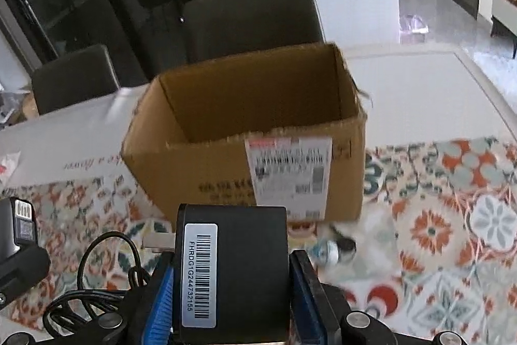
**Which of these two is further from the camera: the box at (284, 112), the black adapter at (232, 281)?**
The box is more distant.

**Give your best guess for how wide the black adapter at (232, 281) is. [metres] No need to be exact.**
0.04 m or so.

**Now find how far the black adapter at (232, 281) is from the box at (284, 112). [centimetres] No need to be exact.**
Best guess: 33 cm.

